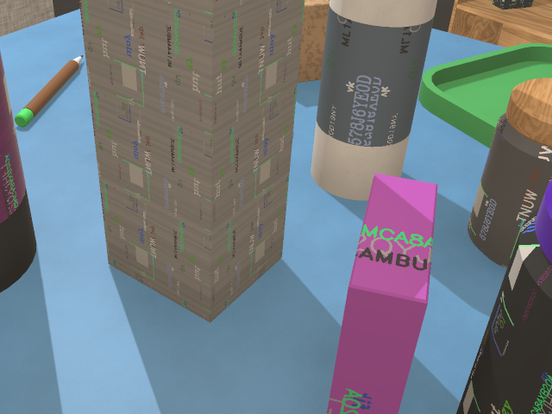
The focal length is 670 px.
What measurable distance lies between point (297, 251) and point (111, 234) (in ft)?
0.35

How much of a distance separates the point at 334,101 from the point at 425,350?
0.511ft

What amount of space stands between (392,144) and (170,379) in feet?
0.65

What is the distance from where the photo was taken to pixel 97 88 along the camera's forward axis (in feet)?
0.99

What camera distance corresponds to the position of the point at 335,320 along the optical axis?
0.34 meters

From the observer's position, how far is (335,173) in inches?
16.79

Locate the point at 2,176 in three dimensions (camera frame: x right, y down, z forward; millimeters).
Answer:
(-132, -15, 319)

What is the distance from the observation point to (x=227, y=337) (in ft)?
1.08

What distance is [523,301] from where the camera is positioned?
21.8cm

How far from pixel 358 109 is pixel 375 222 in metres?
0.15

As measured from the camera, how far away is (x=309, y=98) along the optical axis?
0.54 metres

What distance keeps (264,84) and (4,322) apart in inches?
6.83

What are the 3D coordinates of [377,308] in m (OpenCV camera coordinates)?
(0.034, 0.034, 0.229)

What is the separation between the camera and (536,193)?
13.72 inches

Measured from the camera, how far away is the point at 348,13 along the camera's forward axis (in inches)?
14.53

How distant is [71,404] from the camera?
29.2 cm

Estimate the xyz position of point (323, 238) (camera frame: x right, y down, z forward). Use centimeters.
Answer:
(2.8, 1.9, 39.8)
